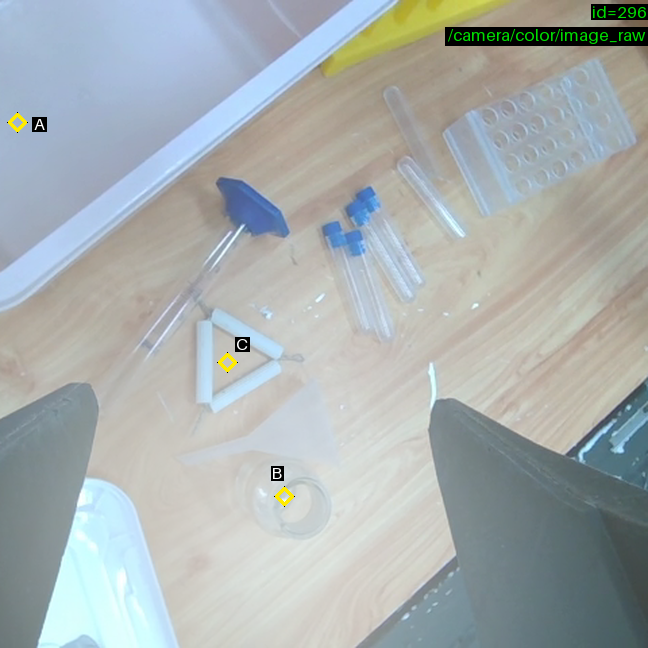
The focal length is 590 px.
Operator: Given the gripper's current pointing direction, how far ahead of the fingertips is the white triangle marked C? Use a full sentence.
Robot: The remaining forward travel before the fingers are even with the white triangle marked C is 0.16 meters.
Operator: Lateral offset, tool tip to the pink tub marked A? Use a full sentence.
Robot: The side offset from the fingertips to the pink tub marked A works out to 0.16 meters left.
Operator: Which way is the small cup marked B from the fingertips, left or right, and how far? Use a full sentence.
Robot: Measured left/right from the fingertips, the small cup marked B sits 0.01 meters right.
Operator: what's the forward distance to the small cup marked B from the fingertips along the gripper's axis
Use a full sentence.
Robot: In the gripper's forward direction, the gap from the tips to the small cup marked B measures 0.05 meters.
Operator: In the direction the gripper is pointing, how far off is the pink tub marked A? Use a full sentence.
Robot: The along-axis distance from the fingertips to the pink tub marked A works out to 0.26 meters.
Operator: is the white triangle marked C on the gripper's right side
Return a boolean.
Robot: false
